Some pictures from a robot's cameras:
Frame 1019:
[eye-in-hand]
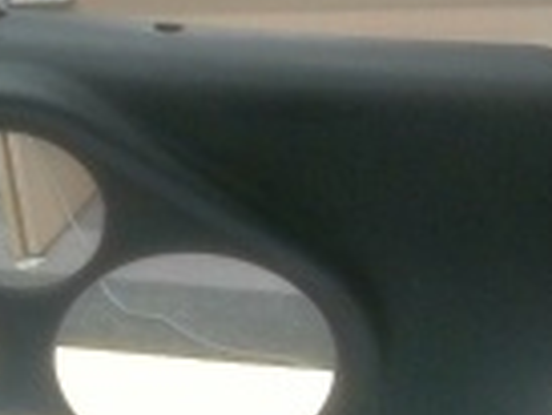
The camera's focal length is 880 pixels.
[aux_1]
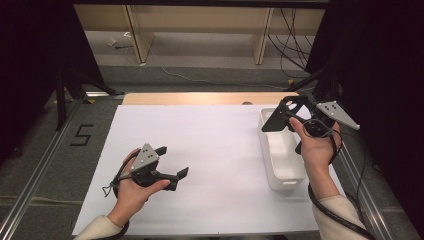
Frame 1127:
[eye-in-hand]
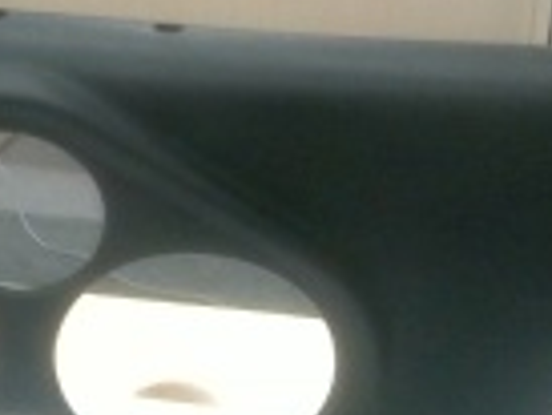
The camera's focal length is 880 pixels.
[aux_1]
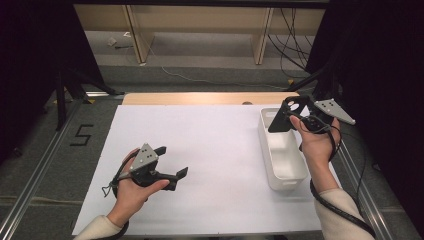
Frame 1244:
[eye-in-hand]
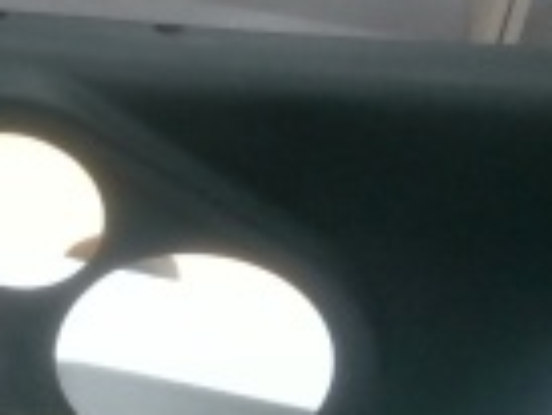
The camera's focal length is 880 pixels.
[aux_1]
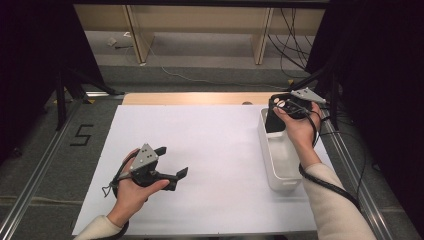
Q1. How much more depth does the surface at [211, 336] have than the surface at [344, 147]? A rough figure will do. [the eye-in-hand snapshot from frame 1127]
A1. Just about 0.37 m.

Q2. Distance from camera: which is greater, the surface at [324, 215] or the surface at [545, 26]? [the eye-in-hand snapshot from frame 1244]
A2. The surface at [545, 26], I'd say.

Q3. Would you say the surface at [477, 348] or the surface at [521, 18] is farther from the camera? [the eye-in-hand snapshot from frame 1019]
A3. The surface at [521, 18] lies farther out.

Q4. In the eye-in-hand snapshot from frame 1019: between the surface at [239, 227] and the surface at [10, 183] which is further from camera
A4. It would be the surface at [10, 183].

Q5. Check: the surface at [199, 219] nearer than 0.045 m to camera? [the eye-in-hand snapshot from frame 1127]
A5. no

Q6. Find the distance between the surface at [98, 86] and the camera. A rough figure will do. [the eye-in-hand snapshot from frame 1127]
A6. Roughly 0.08 m from the viewpoint.

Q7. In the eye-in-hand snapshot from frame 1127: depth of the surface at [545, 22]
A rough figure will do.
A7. Somewhere near 1.56 m.

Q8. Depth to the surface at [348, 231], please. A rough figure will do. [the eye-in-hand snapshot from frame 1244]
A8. Somewhere near 0.09 m.

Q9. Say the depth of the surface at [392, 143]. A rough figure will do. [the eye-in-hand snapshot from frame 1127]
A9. Roughly 0.09 m from the viewpoint.

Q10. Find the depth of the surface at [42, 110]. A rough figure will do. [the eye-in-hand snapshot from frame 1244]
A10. 0.08 m from the camera.

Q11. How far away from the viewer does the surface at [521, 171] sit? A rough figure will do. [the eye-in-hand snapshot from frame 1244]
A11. About 0.09 m.

